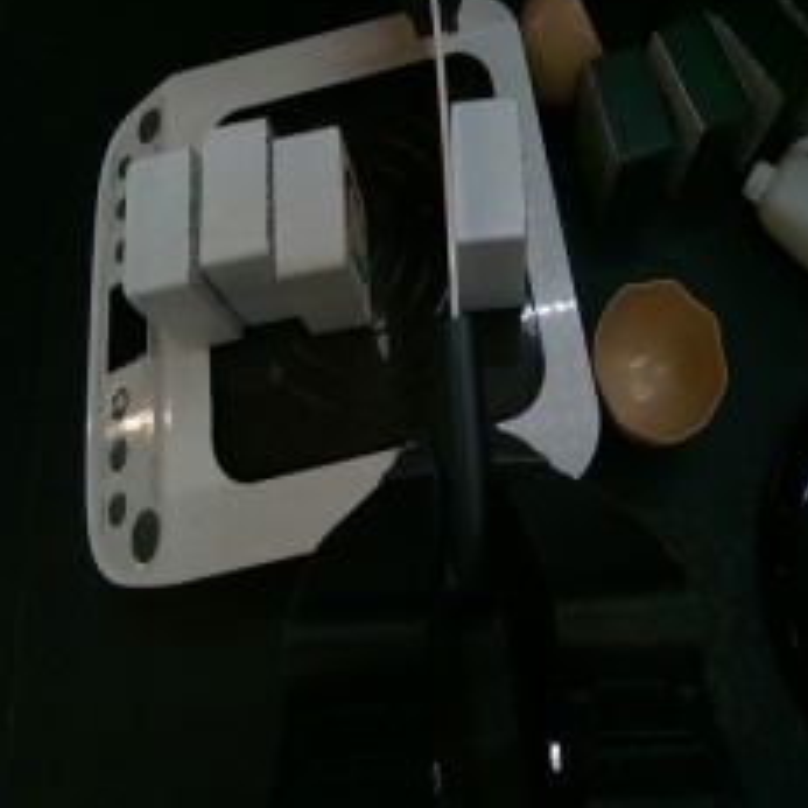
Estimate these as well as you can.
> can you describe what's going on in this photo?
a dark gripper is holding a knife with its blade over a pale appliance with a dark, rounded square panel, and several white blocks sit on top of it. off to the right on the dark surface there's an orange-tan bowl, some dark green blocks and part of a whitish bottle-like thing. the whole scene is pretty dimly lit.
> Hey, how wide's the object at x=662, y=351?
42mm.
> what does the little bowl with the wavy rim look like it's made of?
it looks like smooth, slightly shiny plastic.
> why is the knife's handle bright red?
it isn't red, the knife's handle is black.
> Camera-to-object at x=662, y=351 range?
199mm.
